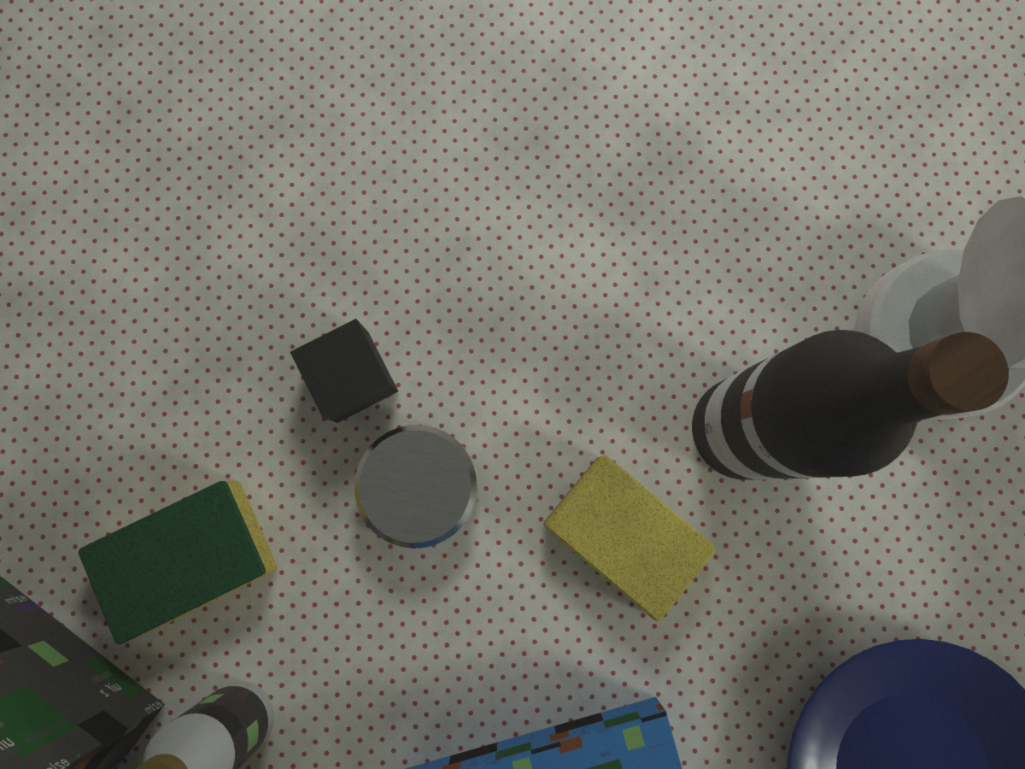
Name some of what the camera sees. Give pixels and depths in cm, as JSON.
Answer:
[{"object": "can", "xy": [416, 486], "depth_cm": 56.8}, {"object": "bottle", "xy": [840, 404], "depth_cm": 38.2}]

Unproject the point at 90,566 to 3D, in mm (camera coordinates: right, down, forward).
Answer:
(-286, 124, 560)

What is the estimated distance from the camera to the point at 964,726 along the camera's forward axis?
1.903ft

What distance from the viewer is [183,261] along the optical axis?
0.623 m

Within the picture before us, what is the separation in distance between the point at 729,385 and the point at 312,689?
0.358 metres

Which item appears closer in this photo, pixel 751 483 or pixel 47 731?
pixel 47 731

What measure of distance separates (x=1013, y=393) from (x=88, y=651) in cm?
67.3

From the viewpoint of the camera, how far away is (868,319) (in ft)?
1.944

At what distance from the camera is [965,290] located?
484 millimetres

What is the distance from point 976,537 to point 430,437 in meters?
0.402

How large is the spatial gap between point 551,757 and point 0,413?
0.465 meters

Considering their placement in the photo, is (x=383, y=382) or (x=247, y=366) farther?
(x=247, y=366)

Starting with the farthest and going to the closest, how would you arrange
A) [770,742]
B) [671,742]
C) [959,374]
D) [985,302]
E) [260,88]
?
[260,88], [770,742], [671,742], [985,302], [959,374]

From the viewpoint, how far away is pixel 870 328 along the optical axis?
587mm

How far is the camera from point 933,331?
0.550 m

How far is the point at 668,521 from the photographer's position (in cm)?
56.6

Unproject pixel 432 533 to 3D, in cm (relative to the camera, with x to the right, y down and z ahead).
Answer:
(-5.5, 10.2, 56.4)

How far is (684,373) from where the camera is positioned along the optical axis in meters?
0.614
